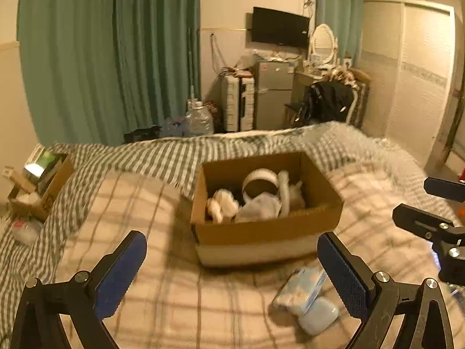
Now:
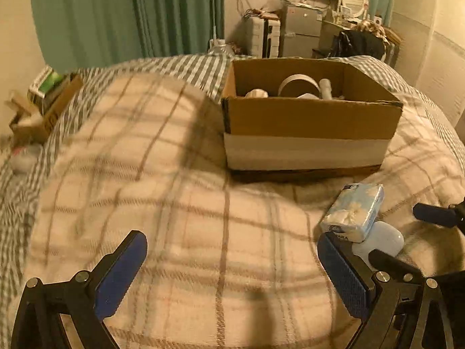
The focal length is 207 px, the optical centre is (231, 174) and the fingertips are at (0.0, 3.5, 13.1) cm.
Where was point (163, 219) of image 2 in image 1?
[157, 313]
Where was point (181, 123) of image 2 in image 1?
[162, 228]
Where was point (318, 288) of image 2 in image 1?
[267, 348]
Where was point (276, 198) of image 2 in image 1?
[237, 287]
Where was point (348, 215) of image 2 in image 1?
[292, 297]
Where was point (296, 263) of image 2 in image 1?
[252, 333]
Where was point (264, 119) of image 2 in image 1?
[225, 235]
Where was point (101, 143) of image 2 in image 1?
[101, 245]
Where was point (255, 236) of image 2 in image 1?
[220, 318]
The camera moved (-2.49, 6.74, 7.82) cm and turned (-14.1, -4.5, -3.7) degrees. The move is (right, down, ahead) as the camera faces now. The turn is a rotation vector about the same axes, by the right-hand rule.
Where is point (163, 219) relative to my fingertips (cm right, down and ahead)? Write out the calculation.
Match in image 1: (157, 313)
Lens distortion: too large to triangulate
Depth by eye: about 14.8 cm
Right of the camera: about -5.1 cm
Down from the camera: about 3.4 cm
From the fingertips = (right, down, depth) - fingertips = (-5.1, 3.4, 14.8) - (0.0, 3.5, 13.1) = (-5.1, -0.1, 1.7) cm
If I closed now, would that point be between the fingertips? no
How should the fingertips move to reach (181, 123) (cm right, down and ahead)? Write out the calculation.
Match in image 1: (162, 228)
Lens distortion: too large to triangulate
Depth by eye: about 26.4 cm
Right of the camera: about -6.6 cm
Down from the camera: about -6.7 cm
From the fingertips = (right, down, depth) - fingertips = (-6.6, -6.7, 26.4) - (0.0, 3.5, 13.1) = (-6.6, -10.2, 13.3) cm
If I closed now, would that point be between the fingertips? no
